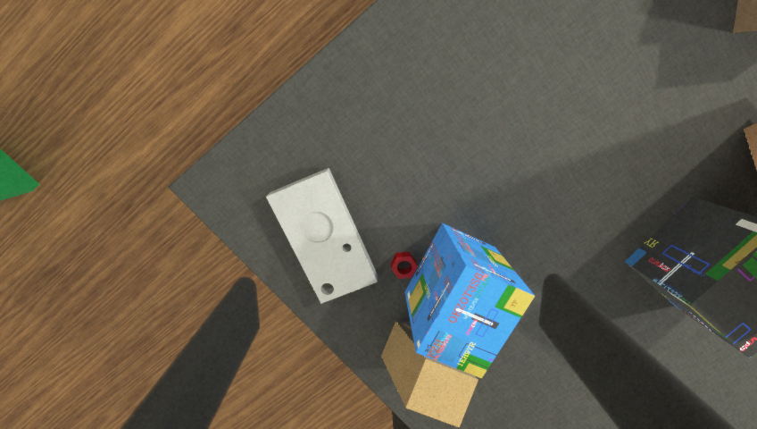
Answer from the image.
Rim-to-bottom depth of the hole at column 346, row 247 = 1.4 cm
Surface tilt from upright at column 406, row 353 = 0 deg
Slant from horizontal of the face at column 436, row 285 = 90 deg
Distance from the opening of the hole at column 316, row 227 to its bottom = 0.3 cm
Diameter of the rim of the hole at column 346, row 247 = 1.0 cm
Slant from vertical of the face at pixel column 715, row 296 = 90 deg
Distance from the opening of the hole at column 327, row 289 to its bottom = 1.6 cm
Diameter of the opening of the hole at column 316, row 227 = 3.4 cm
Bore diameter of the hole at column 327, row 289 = 1.4 cm
